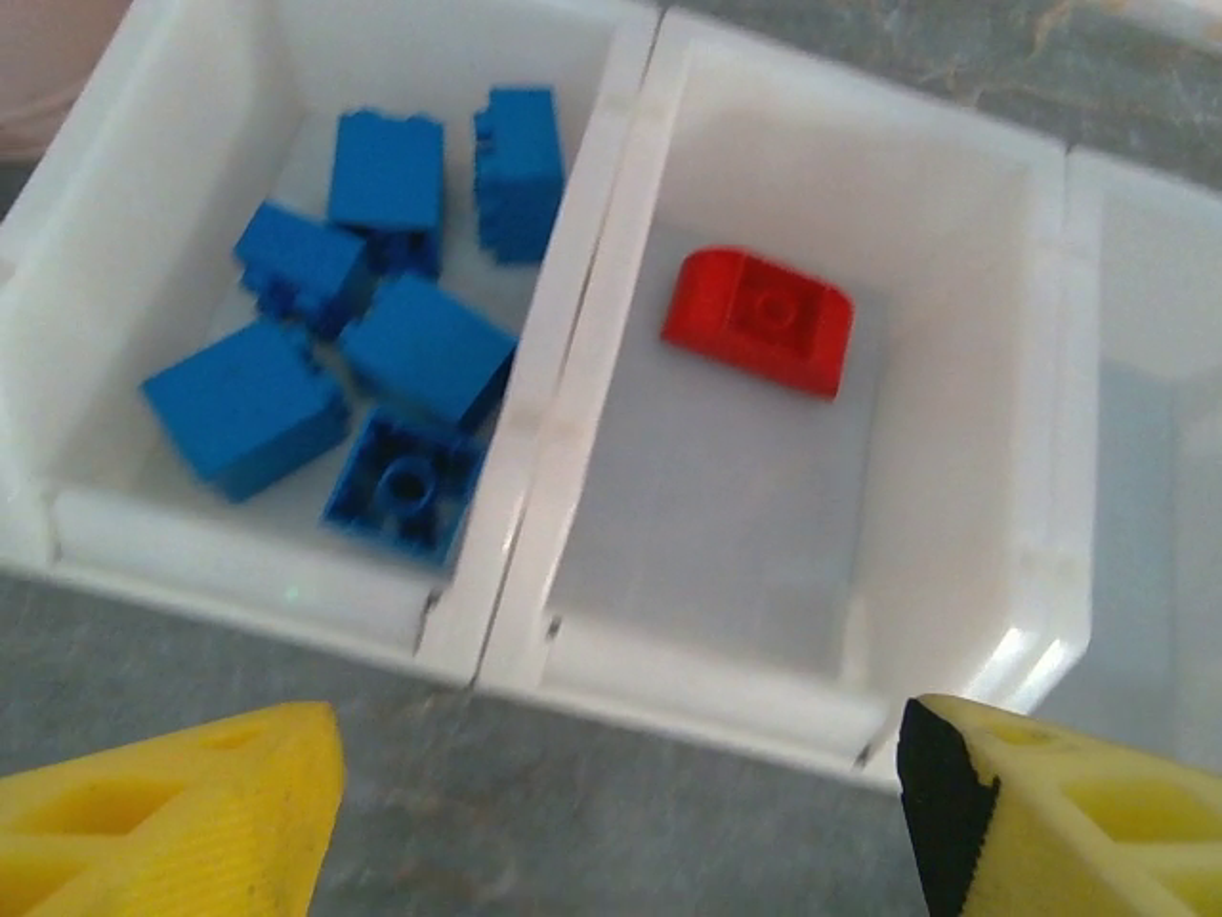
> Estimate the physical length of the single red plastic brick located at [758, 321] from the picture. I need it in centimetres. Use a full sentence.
Taking its longest dimension, the single red plastic brick located at [758, 321] measures about 6 cm.
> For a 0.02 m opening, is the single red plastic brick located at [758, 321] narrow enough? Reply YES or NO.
NO.
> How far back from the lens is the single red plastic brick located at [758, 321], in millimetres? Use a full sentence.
From the lens, the single red plastic brick located at [758, 321] is about 241 mm away.
